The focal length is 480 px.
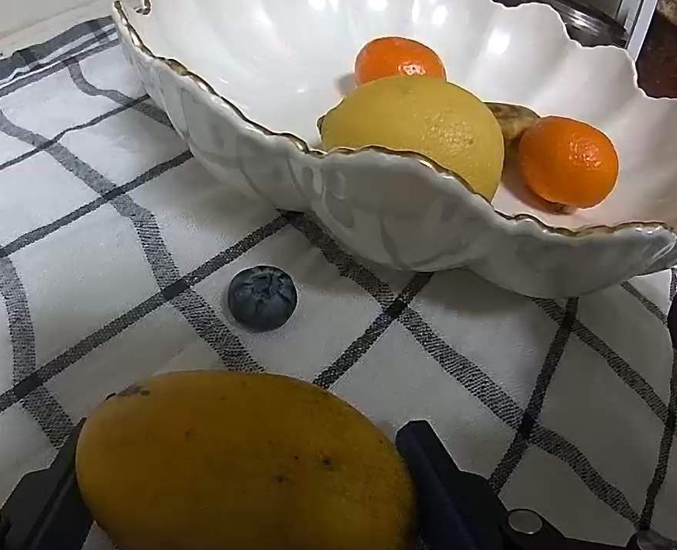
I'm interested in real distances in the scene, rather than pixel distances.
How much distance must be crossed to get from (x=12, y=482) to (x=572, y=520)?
0.533 feet

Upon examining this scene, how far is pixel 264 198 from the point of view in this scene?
0.146m

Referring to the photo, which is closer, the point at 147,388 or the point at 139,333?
the point at 147,388

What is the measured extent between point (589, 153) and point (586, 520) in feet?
0.459

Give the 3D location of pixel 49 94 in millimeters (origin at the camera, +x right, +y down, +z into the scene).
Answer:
(-159, -108, 222)

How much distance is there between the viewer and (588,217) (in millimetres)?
207

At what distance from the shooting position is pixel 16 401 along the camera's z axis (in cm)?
11.2

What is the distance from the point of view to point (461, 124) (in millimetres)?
140

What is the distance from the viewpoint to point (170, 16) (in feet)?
0.609

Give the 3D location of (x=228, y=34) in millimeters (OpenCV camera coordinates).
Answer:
(-54, -132, 231)

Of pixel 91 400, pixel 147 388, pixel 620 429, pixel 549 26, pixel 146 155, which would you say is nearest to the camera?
pixel 147 388

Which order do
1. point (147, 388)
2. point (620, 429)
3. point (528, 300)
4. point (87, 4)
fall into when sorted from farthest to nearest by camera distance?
point (87, 4) > point (528, 300) > point (620, 429) > point (147, 388)

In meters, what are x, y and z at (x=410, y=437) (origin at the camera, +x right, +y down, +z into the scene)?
(0.017, 0.037, 0.105)

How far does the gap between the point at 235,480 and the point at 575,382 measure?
128 mm

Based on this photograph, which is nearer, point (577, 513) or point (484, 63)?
point (577, 513)

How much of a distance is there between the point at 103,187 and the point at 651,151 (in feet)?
0.898

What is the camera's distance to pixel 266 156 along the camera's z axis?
4.54 inches

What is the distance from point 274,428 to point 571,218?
17.8 cm

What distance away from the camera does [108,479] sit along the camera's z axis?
7.7 centimetres

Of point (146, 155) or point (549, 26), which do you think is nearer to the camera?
point (146, 155)

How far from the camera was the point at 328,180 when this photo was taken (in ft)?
0.358

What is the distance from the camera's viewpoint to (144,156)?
0.196 m

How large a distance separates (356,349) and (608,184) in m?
0.136
